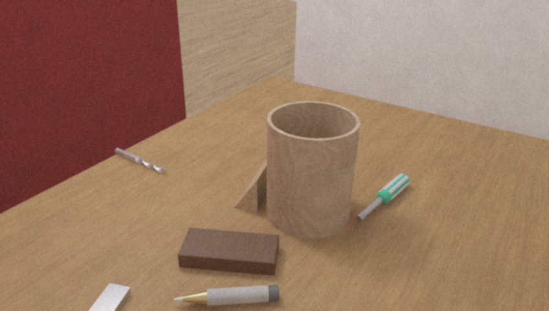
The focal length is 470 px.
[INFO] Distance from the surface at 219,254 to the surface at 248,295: 6.3 cm
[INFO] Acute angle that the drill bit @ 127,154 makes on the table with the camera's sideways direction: 35°
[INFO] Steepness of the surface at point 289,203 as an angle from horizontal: 90°
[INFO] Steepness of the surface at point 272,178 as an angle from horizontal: 90°
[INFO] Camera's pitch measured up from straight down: 61°
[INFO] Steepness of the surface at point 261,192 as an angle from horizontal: 90°
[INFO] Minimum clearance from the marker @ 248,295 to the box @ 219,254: 2.4 cm
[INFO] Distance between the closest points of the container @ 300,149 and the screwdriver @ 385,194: 0.9 cm
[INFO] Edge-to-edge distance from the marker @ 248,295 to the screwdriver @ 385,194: 15.5 cm
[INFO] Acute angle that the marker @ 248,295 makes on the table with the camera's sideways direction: 6°
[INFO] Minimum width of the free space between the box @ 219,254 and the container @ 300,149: 2.6 cm
